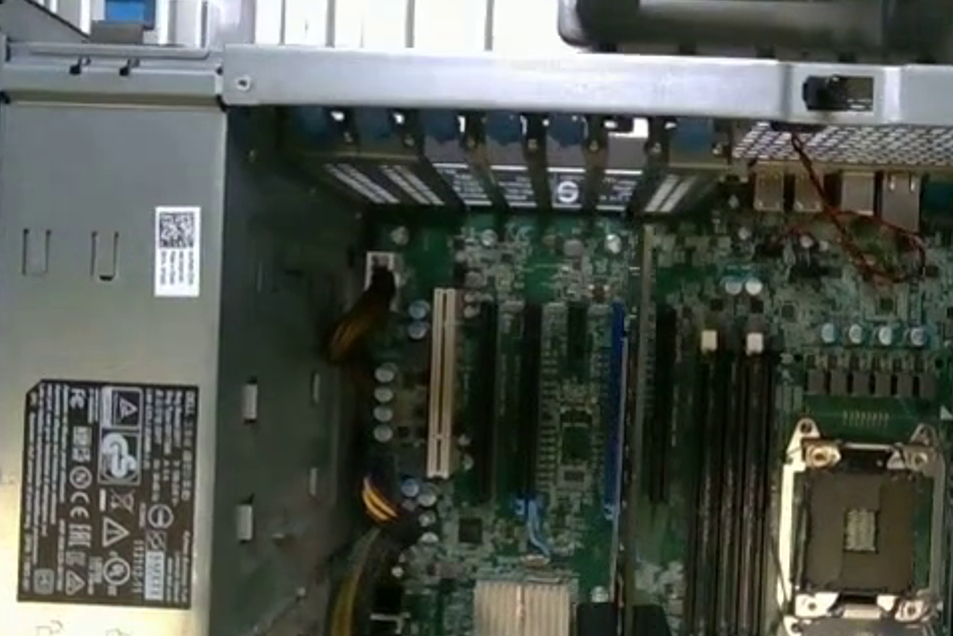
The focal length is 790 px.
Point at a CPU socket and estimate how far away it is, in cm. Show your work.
Location: (860, 503)
Opposite edges: (856, 619), (864, 444)
Size in pixels = sqrt((864 - 856)^2 + (619 - 444)^2) = 175 px
Actual size: about 8.2 cm
Distance from the camera = focal length * actual size / size in pixels = 790 * 8.2 / 175 = 37.0 cm
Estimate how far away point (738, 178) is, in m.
0.34
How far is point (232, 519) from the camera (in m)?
0.24
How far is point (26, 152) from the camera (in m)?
0.22
